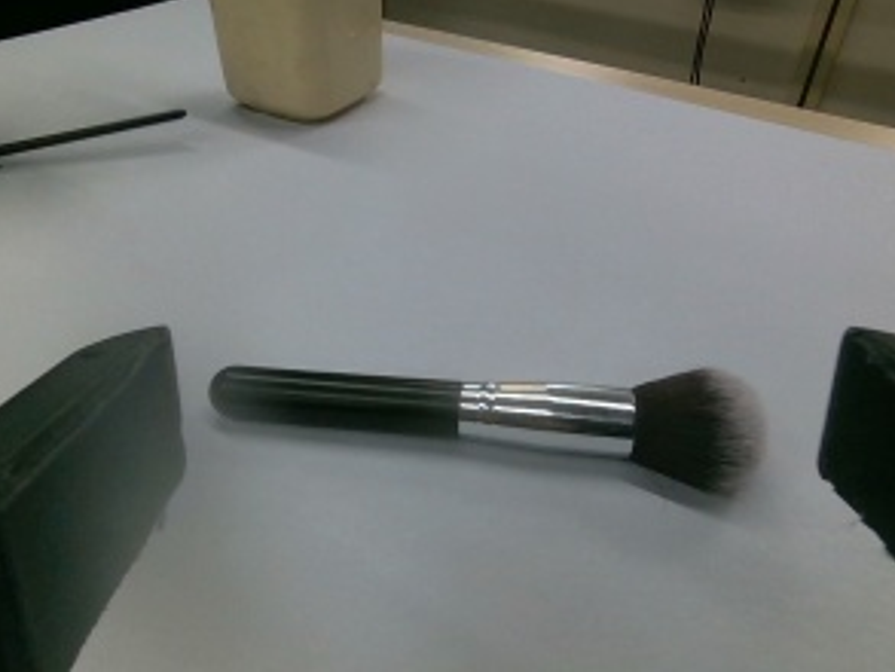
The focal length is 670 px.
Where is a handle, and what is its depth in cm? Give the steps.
Pixel: (270, 395)
Opposite edges: (211, 391), (455, 408)
Size in pixels = √((455 − 211)² + (408 − 391)²) = 245 px
Actual size ≈ 7.6 cm
Depth = focal length × actual size ÷ size in pixels = 670 × 7.6 ÷ 245 = 20.8 cm
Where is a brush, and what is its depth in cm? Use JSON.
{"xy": [688, 420], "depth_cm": 18.4}
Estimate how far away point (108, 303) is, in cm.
25.9
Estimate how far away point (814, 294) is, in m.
0.267
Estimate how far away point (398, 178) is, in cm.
34.4
